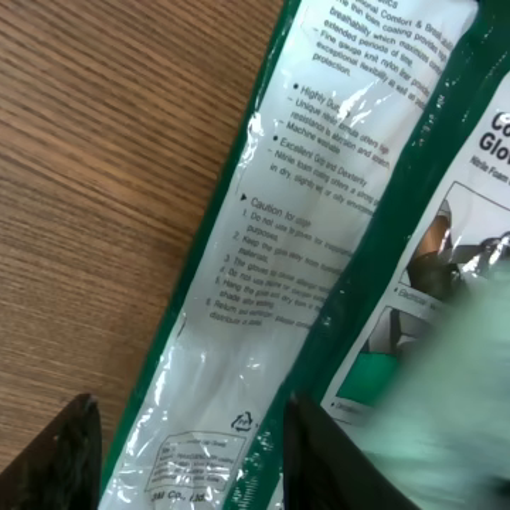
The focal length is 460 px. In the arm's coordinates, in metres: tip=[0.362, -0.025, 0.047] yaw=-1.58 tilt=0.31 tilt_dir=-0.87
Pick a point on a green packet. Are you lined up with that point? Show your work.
Green packet: at (357, 54)
Spot straight below the gripper: (154, 326)
Gap right in the image ~ 0.059 m
Gap up in the image ~ 0.081 m
Image right, in the arm's axes = (cos(yaw), sin(yaw)) = (cos(-1.58), sin(-1.58)) = (-0.009, -1.000)
Image up, in the arm's axes = (-sin(yaw), cos(yaw)) = (1.000, -0.009)
Move = gap right * image right + gap up * image up = 0.059 * (-0.009, -1.000) + 0.081 * (1.000, -0.009) = (0.080, -0.060) m
New position = tip + move = (0.362, -0.025) + (0.080, -0.060) = (0.442, -0.085) m
Distance to move = sqrt(0.080**2 + (-0.060)**2) = 0.100 m
Lined up (within 0.02 m)? 0.100 >= 0.02, so no
